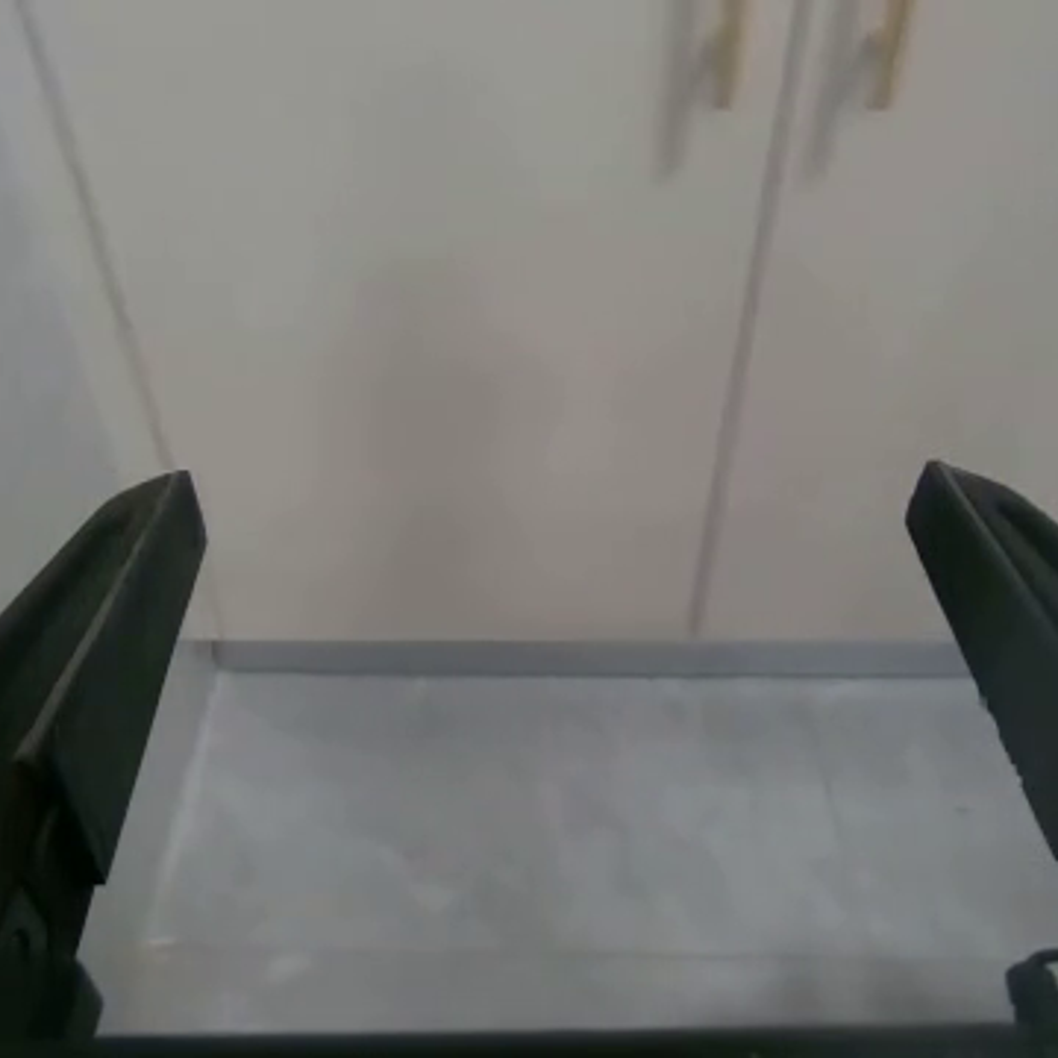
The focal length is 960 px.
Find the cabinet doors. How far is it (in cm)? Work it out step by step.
Position in the image: (436, 295)
Endpoints: (136, 320), (739, 320)
Span in the image = 739 - 136 = 603 px
True span ≈ 37.6 cm
Distance = focal length × true span / span in the image = 960 × 37.6 / 603 = 59.9 cm
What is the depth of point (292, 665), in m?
0.890
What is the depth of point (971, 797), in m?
0.803
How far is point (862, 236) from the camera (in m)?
0.557
